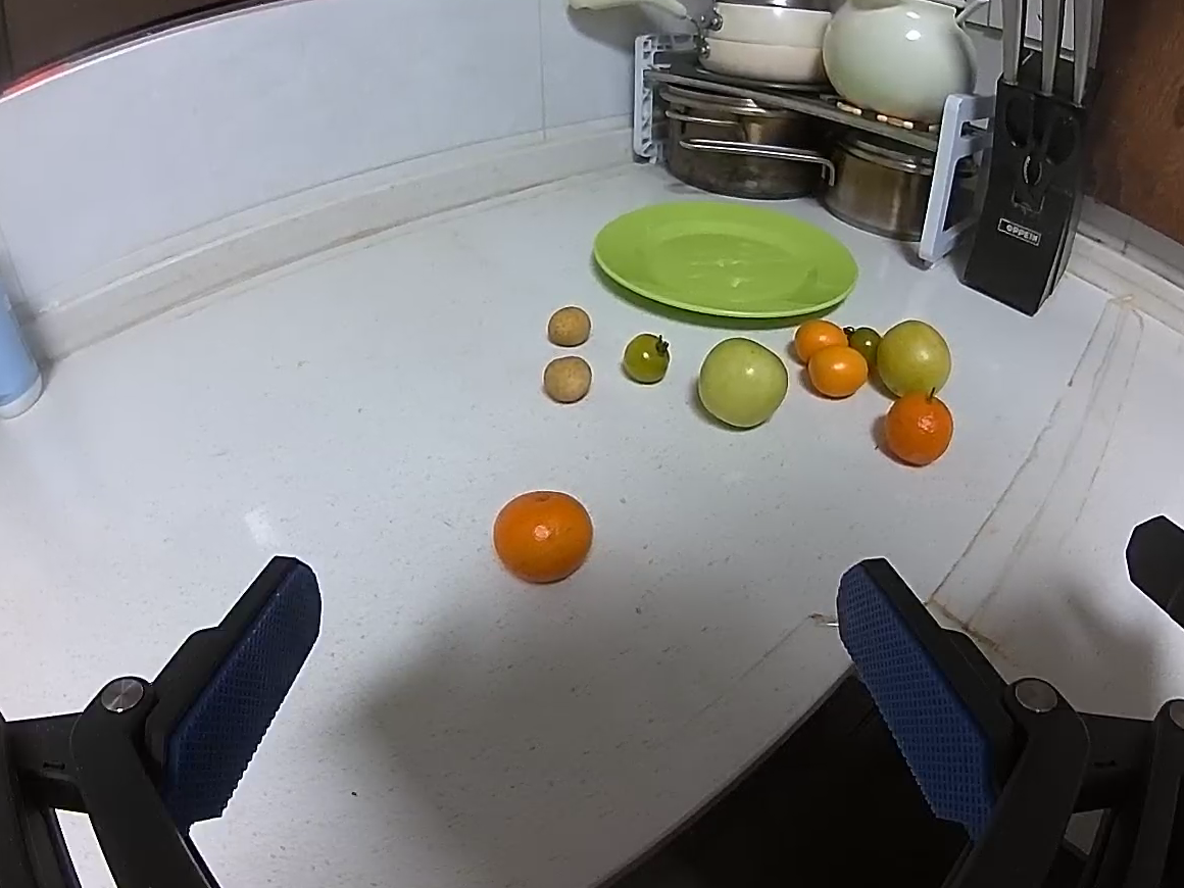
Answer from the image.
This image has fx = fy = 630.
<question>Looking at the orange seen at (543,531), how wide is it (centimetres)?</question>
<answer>4.2 cm.</answer>
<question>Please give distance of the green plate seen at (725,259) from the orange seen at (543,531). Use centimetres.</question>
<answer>34.9 cm.</answer>
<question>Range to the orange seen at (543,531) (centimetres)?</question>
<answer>25.7 cm.</answer>
